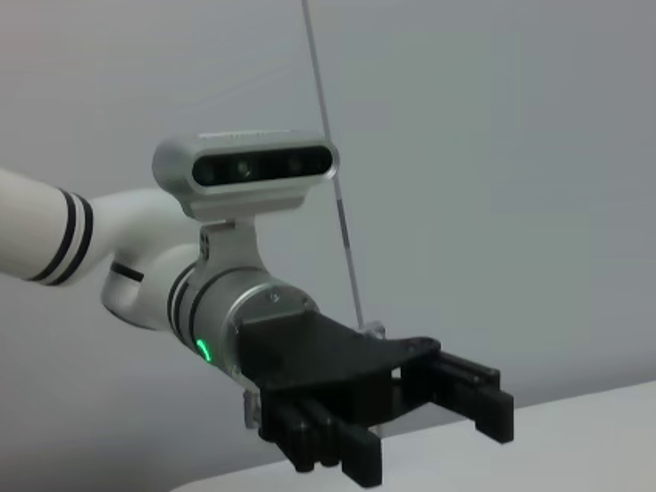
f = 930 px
1. Under 100 cm from the camera, the point at (563, 269)? Yes or no?
yes
2. Camera-to-point at (174, 48) range in centimetres?
about 76.5 cm
3. What's the depth to the point at (386, 464) in centimetres?
about 77.5 cm
4. Measure the straight-line distance from the point at (112, 321) to the point at (563, 269). [centimetres]
about 39.0 cm
5. What's the length of the vector from the point at (101, 95) to the point at (386, 464) in centimetres?
about 37.8 cm
6. From this vantage point, how far off is the point at (101, 95) in centimetres?
about 76.8 cm
7. What's the depth to the point at (51, 406) in centimetres?
about 80.9 cm
8. Depth reading at the point at (649, 269) in centimetres?
about 82.6 cm
